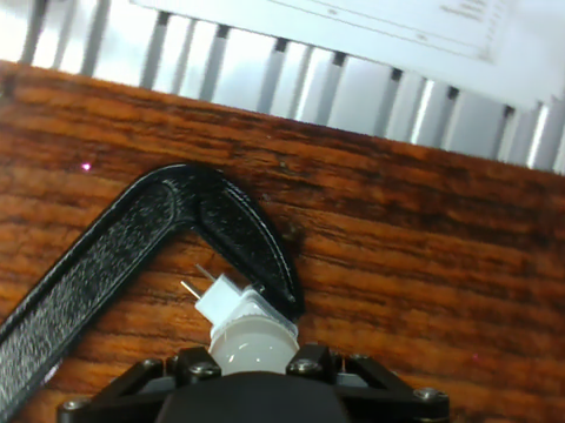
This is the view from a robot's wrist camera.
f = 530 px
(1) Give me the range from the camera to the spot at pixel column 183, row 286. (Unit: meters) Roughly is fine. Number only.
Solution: 0.35
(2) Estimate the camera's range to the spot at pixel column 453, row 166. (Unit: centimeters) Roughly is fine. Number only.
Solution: 36
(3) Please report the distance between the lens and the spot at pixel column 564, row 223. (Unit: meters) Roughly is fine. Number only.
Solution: 0.36
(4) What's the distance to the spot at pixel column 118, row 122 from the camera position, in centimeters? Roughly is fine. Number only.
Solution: 35
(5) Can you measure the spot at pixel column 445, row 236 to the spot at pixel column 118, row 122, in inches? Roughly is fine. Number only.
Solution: 9
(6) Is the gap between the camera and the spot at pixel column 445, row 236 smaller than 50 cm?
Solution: yes
